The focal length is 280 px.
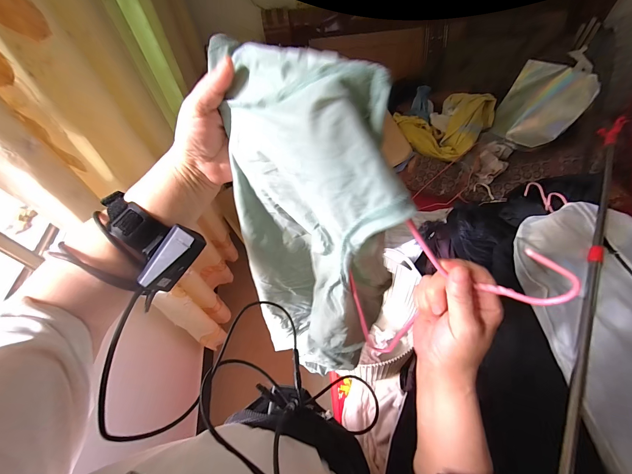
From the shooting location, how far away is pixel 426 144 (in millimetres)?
1330

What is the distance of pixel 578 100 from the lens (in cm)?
107.1

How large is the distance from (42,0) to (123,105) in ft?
0.803

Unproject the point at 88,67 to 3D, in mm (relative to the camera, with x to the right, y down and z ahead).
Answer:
(-511, -380, 621)

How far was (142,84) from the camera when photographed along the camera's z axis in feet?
2.685

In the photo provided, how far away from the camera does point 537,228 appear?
72.5 cm

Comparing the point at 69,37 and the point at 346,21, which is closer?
the point at 69,37

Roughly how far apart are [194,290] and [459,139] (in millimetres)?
1298

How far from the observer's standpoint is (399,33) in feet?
4.402

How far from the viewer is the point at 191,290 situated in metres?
1.042

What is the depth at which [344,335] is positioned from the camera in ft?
1.340

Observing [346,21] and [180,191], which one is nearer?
[180,191]

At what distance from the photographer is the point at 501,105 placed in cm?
129.3

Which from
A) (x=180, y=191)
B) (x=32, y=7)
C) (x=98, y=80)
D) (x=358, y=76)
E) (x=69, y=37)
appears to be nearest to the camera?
(x=358, y=76)

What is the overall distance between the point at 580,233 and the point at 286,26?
1.597 m

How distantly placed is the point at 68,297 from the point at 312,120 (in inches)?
10.61

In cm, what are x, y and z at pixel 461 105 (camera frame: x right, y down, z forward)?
(66.0, -59.8, 126.7)

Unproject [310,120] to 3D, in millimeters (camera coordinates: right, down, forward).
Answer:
(-4, -82, 195)

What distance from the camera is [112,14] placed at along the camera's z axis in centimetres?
70.5

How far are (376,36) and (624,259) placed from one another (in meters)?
1.341

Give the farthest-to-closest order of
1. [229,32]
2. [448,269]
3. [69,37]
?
[229,32] > [69,37] > [448,269]

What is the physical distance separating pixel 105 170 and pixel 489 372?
1.014m

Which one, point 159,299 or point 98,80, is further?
point 159,299
